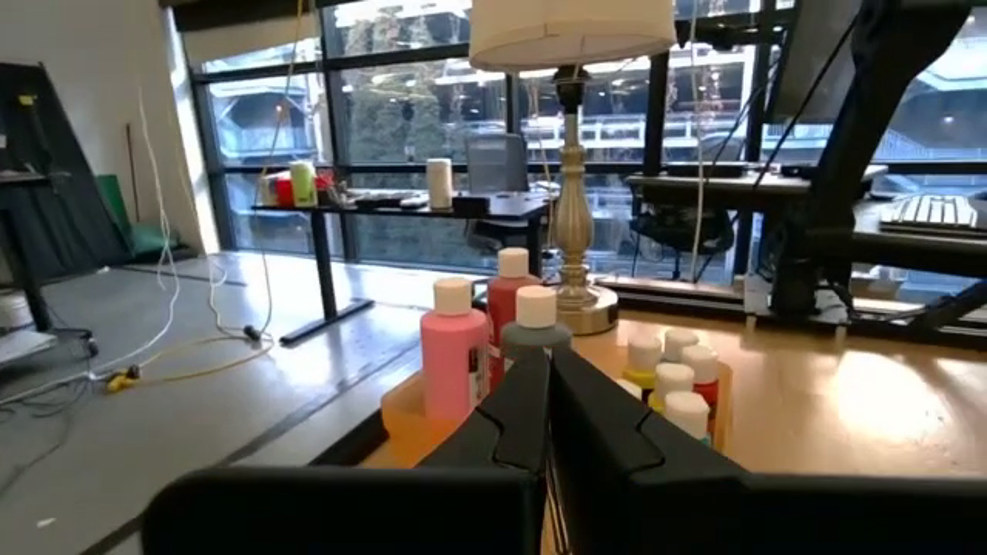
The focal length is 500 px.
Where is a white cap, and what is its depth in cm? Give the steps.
Location: (535, 298)
Opposite edges: (536, 285), (536, 327)
Apparent span = 327 - 285 = 42 px
Actual span ≈ 2.8 cm
Distance from the camera = focal length × actual span / apparent span = 500 × 2.8 / 42 = 33.3 cm
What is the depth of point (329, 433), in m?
1.984
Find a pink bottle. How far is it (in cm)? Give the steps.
Location: (454, 324)
Opposite edges: (454, 278), (454, 420)
Apparent span = 420 - 278 = 142 px
Actual span ≈ 10.5 cm
Distance from the camera = focal length × actual span / apparent span = 500 × 10.5 / 142 = 37.0 cm
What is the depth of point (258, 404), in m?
2.214
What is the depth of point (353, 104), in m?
4.130
